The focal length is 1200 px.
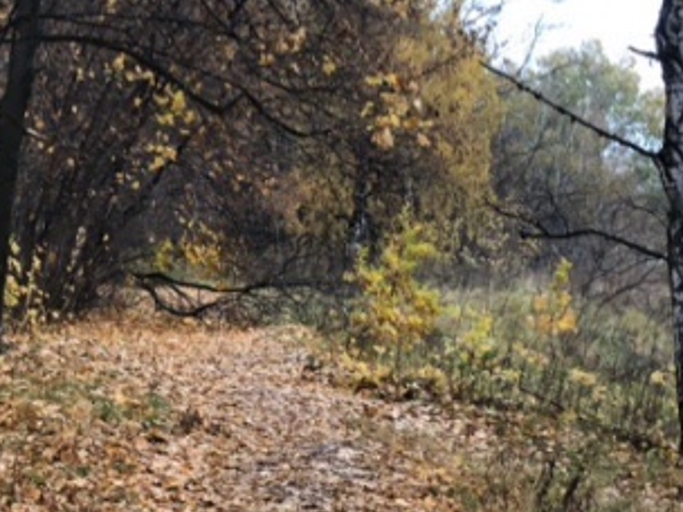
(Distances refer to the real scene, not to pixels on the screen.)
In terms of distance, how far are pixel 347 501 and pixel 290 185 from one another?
584 inches

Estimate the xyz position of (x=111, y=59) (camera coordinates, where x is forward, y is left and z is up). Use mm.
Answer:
(16870, 3267, 2788)

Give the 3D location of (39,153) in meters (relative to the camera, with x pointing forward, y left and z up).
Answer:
(18.11, 4.63, 1.57)

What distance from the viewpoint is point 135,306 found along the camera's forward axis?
22.0 m

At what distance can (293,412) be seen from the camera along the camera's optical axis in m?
11.6

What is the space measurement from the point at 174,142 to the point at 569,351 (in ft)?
23.2

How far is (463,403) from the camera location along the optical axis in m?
12.8

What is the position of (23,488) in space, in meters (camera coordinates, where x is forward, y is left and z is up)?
(6.88, 1.86, -1.36)

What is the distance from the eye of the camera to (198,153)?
65.1ft

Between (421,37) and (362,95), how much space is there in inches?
409

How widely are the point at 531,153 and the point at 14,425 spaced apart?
37.2 m

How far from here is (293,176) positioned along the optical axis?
2245 cm

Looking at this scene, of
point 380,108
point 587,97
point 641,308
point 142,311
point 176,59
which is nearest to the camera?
point 176,59

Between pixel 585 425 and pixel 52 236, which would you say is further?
pixel 52 236

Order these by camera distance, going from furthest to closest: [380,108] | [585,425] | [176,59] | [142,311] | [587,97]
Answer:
1. [587,97]
2. [142,311]
3. [380,108]
4. [585,425]
5. [176,59]

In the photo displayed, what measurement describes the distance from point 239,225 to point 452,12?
6255 mm

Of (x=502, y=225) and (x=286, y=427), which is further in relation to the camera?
(x=502, y=225)

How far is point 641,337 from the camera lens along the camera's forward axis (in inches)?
889

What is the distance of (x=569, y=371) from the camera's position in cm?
1487

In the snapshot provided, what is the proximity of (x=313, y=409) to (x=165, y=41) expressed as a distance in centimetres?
708

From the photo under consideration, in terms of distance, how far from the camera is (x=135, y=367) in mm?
12774

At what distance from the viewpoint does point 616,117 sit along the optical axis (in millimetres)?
66721

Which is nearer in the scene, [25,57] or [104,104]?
[25,57]
